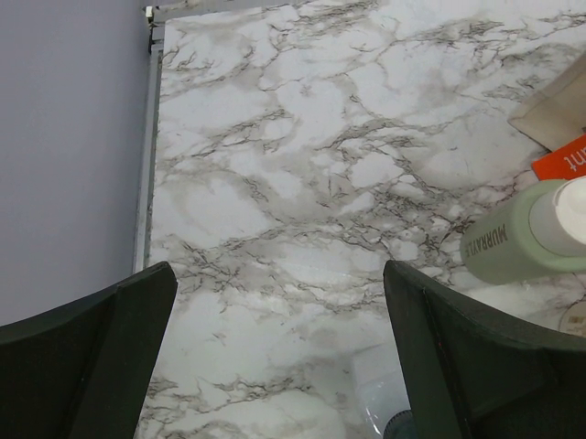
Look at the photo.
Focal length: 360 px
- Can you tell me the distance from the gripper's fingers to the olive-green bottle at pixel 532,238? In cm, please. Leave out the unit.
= 20.3
